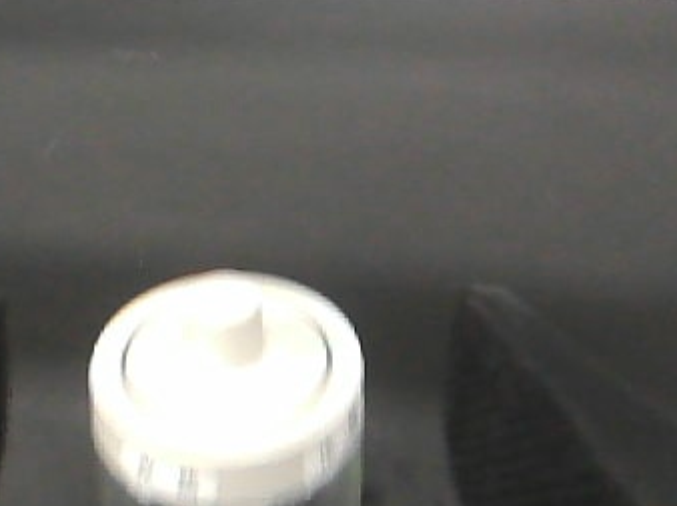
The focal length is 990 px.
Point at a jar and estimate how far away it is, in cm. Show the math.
Pixel: (223, 373)
Edges: (97, 450), (359, 450)
Apparent size = 359 − 97 = 262 px
Real size ≈ 7.4 cm
Depth = focal length × real size ÷ apparent size = 990 × 7.4 ÷ 262 = 28.0 cm
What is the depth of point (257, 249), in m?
0.489
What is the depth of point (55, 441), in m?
0.377
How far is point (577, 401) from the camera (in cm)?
8.9
